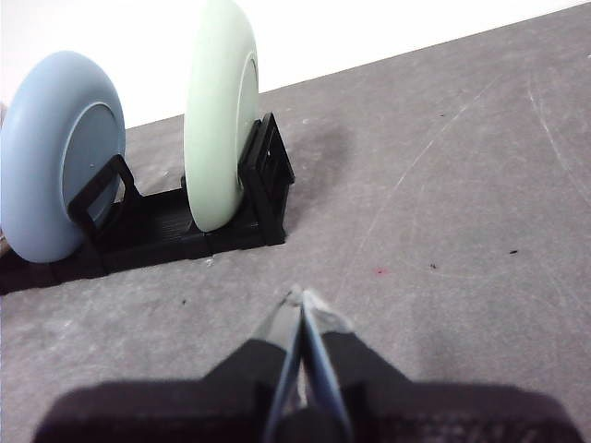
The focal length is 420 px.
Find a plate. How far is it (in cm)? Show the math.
Location: (65, 128)
Edges: (12, 247), (96, 65)
Size in pixels = √((96 − 12)² + (247 − 65)²) = 200 px
Actual size ≈ 17.5 cm
Depth = focal length × actual size ÷ size in pixels = 420 × 17.5 ÷ 200 = 36.8 cm
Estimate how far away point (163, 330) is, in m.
0.32
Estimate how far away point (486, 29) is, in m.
0.68
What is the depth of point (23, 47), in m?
0.74
